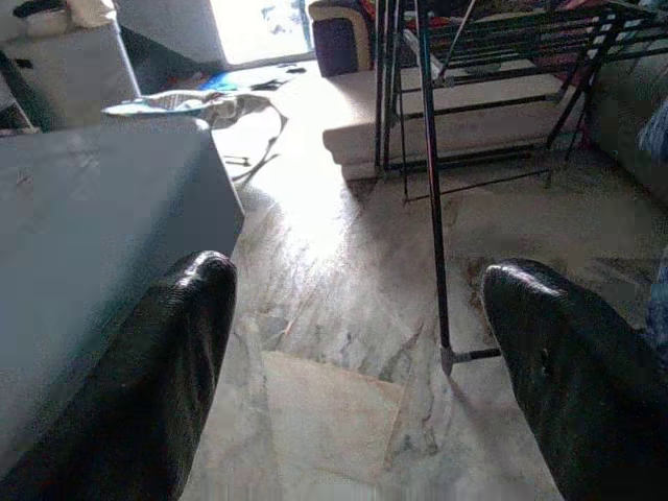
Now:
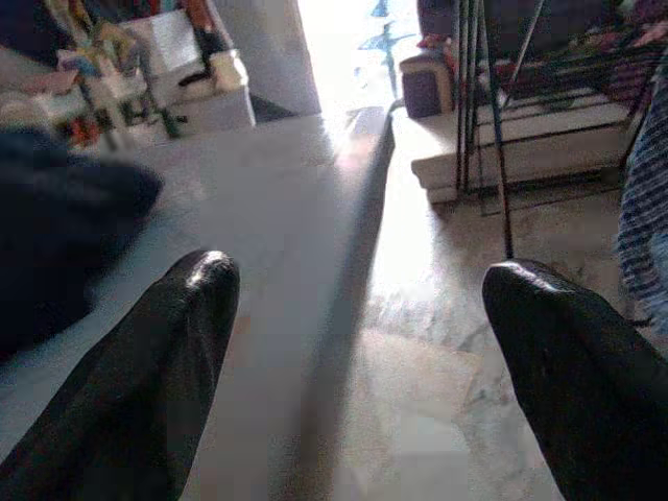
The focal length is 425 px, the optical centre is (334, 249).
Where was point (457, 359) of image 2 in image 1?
[377, 392]
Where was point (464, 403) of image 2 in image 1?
[386, 456]
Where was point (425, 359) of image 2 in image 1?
[339, 394]
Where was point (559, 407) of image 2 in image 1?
on the gripper
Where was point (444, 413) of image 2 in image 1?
[361, 472]
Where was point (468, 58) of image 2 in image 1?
[389, 7]
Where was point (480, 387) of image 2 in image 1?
[405, 432]
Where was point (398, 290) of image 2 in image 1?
[307, 297]
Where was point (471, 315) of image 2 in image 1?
[393, 330]
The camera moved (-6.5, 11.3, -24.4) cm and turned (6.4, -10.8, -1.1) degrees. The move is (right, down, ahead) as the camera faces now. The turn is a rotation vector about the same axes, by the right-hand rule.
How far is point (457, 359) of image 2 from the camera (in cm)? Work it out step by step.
Same point in image 1: (377, 392)
Lens distortion: small
Corrected for the turn = (377, 392) rotated by (-6.4, 10.8, 1.1) degrees = (461, 456)
Shift in y = 456 - 359 = 97 px
Pixels from centre = 456 - 249 = 207 px
Depth = (focal length · move down - pixels from centre · move ahead) / shift = (425 · 11.3 - 207 · (-24.4)) / 97 = (4802.5 - (-5050.8)) / 97 = 9853.3 / 97 = 101.6 cm
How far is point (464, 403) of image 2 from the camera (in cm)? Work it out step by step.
Same point in image 1: (386, 456)
Lens distortion: small
Corrected for the turn = (386, 456) rotated by (-6.4, 10.8, 1.1) degrees = (472, 531)
Shift in y = 531 - 403 = 128 px
Pixels from centre = 531 - 249 = 282 px
Depth = (focal length · move down - pixels from centre · move ahead) / shift = (425 · 11.3 - 282 · (-24.4)) / 128 = (4802.5 - (-6880.8)) / 128 = 11683.3 / 128 = 91.3 cm
